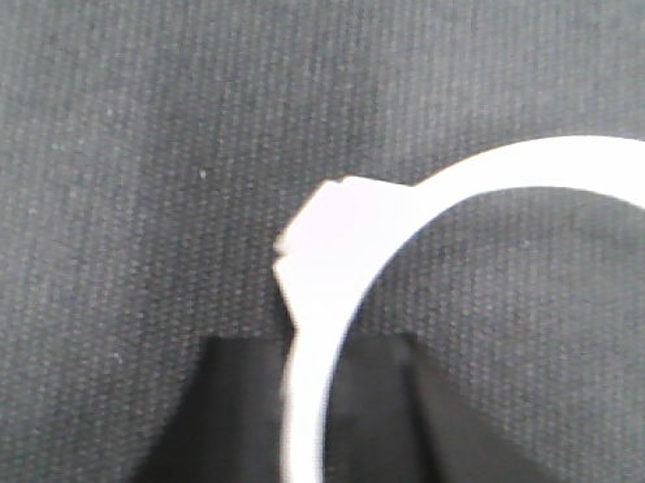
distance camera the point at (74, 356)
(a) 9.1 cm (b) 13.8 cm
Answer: b
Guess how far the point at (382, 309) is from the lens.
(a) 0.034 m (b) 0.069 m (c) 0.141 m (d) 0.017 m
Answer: c
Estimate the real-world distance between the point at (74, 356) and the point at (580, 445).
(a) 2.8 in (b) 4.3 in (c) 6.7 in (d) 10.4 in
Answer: b
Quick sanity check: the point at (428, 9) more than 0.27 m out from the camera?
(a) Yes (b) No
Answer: b
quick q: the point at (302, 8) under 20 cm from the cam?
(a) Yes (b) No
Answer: a
